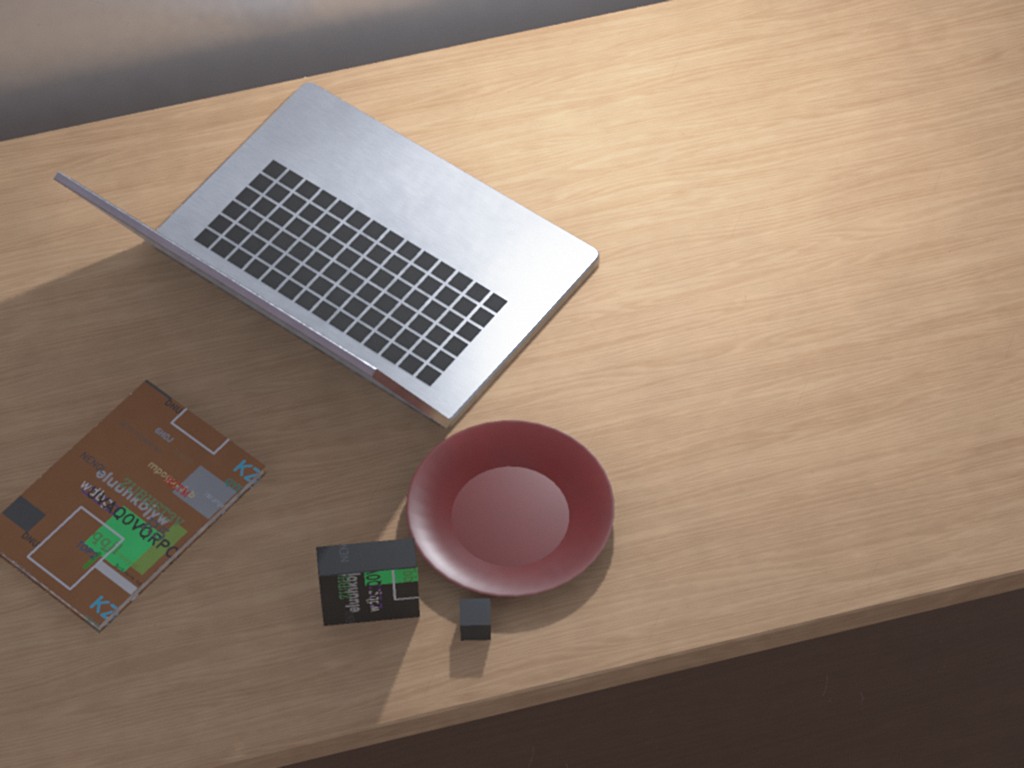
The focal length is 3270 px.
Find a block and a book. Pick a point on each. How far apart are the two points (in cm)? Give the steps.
Block: pixel (475, 619), depth ≈ 265.3 cm
Book: pixel (124, 504), depth ≈ 273.3 cm
Difference in the image plane ≈ 30.7 cm
Depth difference = 273.3 − 265.3 = 8.0 cm
Distance = √(difference in the image plane² + depth difference²) = √(30.7² + 8.0²) = 31.7 cm
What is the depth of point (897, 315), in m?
2.851
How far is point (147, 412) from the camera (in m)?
2.785
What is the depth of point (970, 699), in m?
3.609
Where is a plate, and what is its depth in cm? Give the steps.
Location: (510, 508)
Opposite edges: (406, 508), (614, 508)
Span in pixels = 614 − 406 = 208 px
True span ≈ 17.3 cm
Depth = focal length × true span / span in pixels = 3270 × 17.3 / 208 = 272.0 cm
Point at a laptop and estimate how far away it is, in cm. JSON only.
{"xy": [372, 252], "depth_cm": 287.7}
